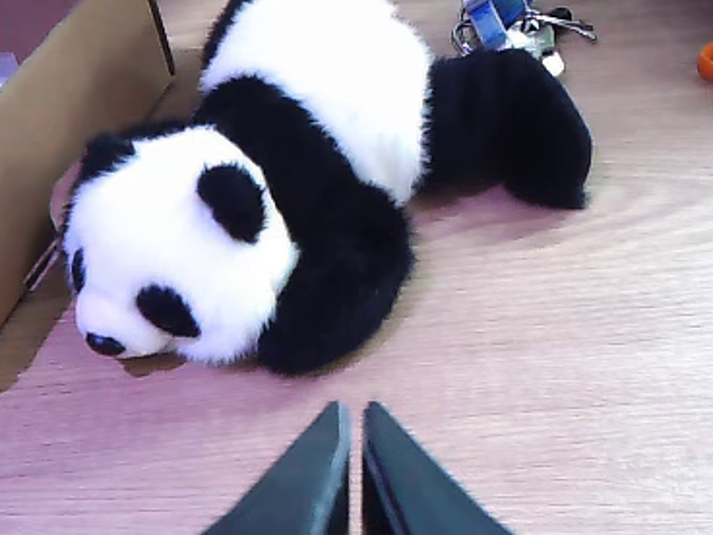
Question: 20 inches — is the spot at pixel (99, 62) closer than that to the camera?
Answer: yes

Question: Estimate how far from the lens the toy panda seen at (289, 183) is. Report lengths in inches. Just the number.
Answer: 10.5

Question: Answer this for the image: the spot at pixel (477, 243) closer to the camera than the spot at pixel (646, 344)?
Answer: no

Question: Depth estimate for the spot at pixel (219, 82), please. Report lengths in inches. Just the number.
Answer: 11.5

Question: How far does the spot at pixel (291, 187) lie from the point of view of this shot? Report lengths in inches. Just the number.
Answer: 10.5

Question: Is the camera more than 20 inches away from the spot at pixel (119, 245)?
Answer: no

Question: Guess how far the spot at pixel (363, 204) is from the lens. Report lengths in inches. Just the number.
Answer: 10.9

